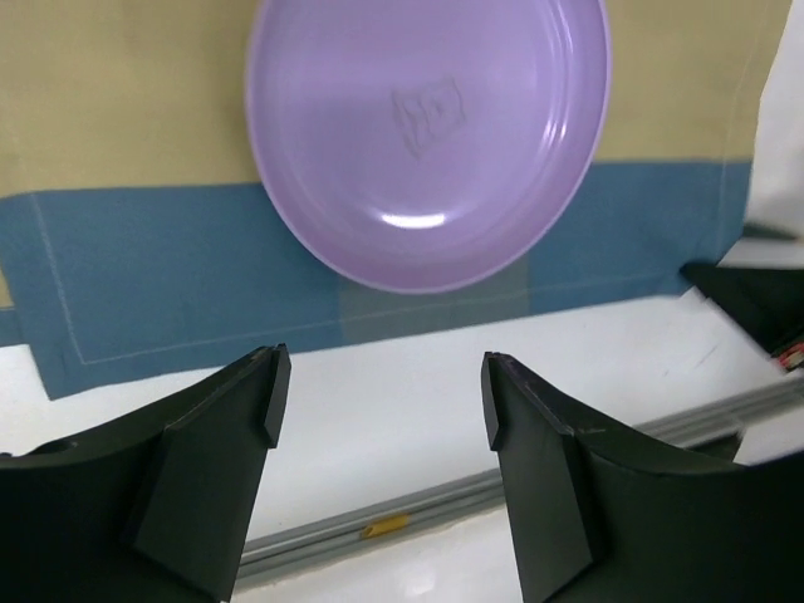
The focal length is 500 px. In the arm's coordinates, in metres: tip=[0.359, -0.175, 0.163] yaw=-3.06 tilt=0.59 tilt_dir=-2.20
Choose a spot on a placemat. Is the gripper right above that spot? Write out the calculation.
Placemat: pixel (148, 256)
Spot straight below the gripper: (287, 231)
Gap right in the picture ~ -0.071 m
Gap up in the picture ~ -0.005 m
Picture right, in the arm's axes = (cos(yaw), sin(yaw)) = (cos(-3.06), sin(-3.06)) = (-0.997, -0.082)
Picture up, in the arm's axes = (-sin(yaw), cos(yaw)) = (0.082, -0.997)
Move = gap right * picture right + gap up * picture up = -0.071 * (-0.997, -0.082) + (-0.005) * (0.082, -0.997) = (0.070, 0.011) m
Goal = tip + move = (0.359, -0.175) + (0.070, 0.011) = (0.429, -0.164) m
Distance to move = sqrt(0.070**2 + 0.011**2) = 0.071 m
Lined up (within 0.02 m)? 0.071 >= 0.02, so no
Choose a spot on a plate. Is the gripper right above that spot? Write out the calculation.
Plate: pixel (425, 131)
Spot straight below the gripper: (287, 231)
Gap right in the picture ~ 0.080 m
Gap up in the picture ~ 0.049 m
Picture right, in the arm's axes = (cos(yaw), sin(yaw)) = (cos(-3.06), sin(-3.06)) = (-0.997, -0.082)
Picture up, in the arm's axes = (-sin(yaw), cos(yaw)) = (0.082, -0.997)
Move = gap right * picture right + gap up * picture up = 0.080 * (-0.997, -0.082) + 0.049 * (0.082, -0.997) = (-0.076, -0.055) m
Goal = tip + move = (0.359, -0.175) + (-0.076, -0.055) = (0.283, -0.230) m
Distance to move = sqrt((-0.076)**2 + (-0.055)**2) = 0.094 m
Lined up (within 0.02 m)? 0.094 >= 0.02, so no
